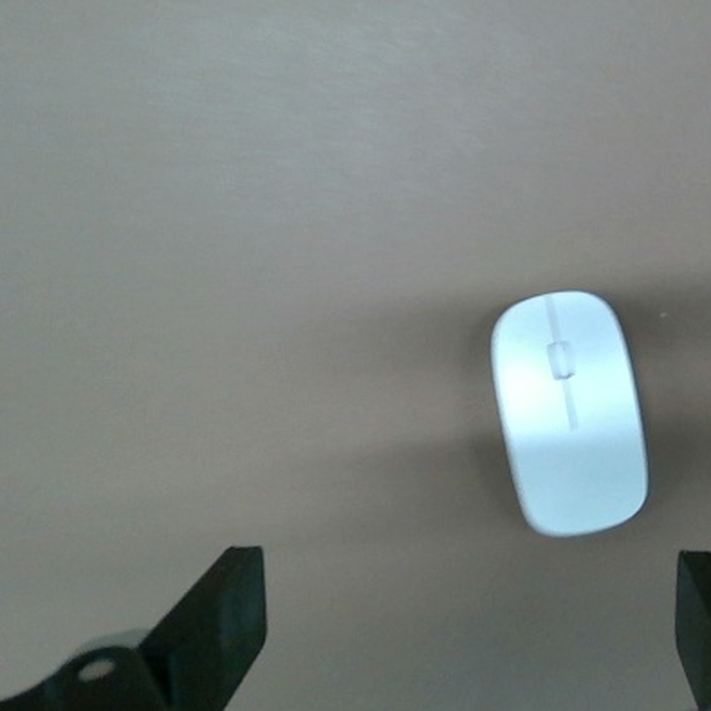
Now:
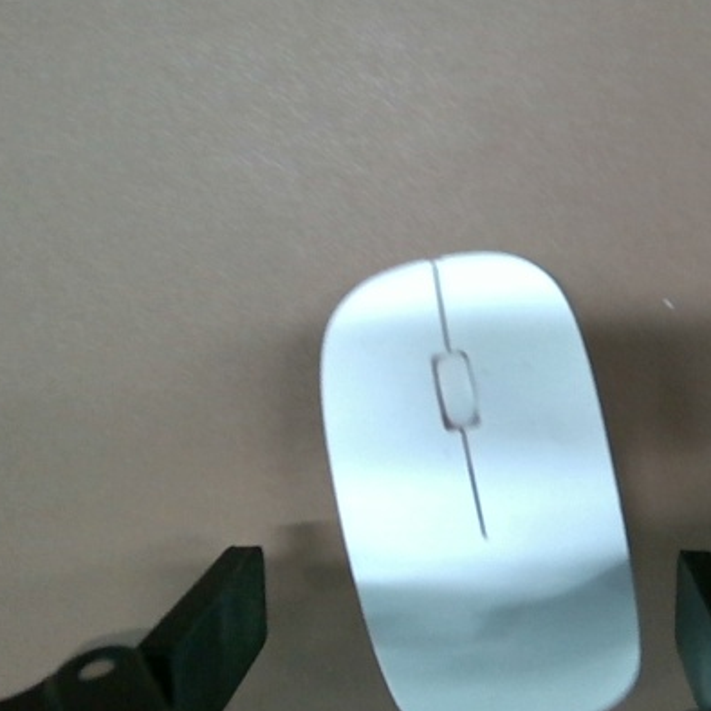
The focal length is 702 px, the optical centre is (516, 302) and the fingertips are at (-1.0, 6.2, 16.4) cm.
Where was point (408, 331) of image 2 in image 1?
[537, 331]
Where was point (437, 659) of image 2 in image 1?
[551, 476]
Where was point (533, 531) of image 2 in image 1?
[597, 422]
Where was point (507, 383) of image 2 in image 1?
[587, 357]
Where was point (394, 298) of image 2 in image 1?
[529, 315]
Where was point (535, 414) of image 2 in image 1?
[600, 371]
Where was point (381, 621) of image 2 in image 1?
[525, 457]
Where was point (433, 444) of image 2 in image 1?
[549, 385]
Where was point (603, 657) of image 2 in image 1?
[631, 478]
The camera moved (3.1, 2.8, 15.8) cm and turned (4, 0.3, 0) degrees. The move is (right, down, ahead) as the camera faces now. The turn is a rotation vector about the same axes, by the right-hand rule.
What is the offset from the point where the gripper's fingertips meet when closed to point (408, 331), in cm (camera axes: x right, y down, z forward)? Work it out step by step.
Same point in image 1: (537, 331)
Lens distortion: small
Corrected for the turn = (537, 331) rotated by (-4, -0.3, 0) degrees = (533, 380)
Disparity in x = 533 − 408 = 125 px
Pixels from centre = 533 − 516 = 17 px
Depth = (focal length × move right − pixels from centre × move ahead) / disparity = (702 × 3.1 − 17 × 15.8) / 125 = (2176.2 − 268.6) / 125 = 1907.6 / 125 = 15.3 cm
Right of the camera = (x − centre x) × depth / focal length = (408 − 516) × 15.3 / 702 = -2.4 cm
Down from the camera = (y − centre y) × depth / focal length = (331 − 302) × 15.3 / 702 = 0.6 cm
From the fingertips = (right, down, depth) − fingertips = (-2.4, 0.6, 15.3) − (-1.0, 6.2, 16.4) = (-1.4, -5.6, -1.1) cm
Between the fingers? no
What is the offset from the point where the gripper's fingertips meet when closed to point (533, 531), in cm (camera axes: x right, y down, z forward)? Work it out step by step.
Same point in image 1: (597, 422)
Lens distortion: small
Corrected for the turn = (597, 422) rotated by (-4, -0.3, 0) degrees = (594, 473)
Disparity in x = 594 − 533 = 61 px
Pixels from centre = 594 − 516 = 78 px
Depth = (focal length × move right − pixels from centre × move ahead) / disparity = (702 × 3.1 − 78 × 15.8) / 61 = (2176.2 − 1232.4) / 61 = 943.8 / 61 = 15.5 cm
Right of the camera = (x − centre x) × depth / focal length = (533 − 516) × 15.5 / 702 = 0.4 cm
Down from the camera = (y − centre y) × depth / focal length = (531 − 302) × 15.5 / 702 = 5.1 cm
From the fingertips = (right, down, depth) − fingertips = (0.4, 5.1, 15.5) − (-1.0, 6.2, 16.4) = (1.4, -1.1, -0.9) cm
Between the fingers? maybe
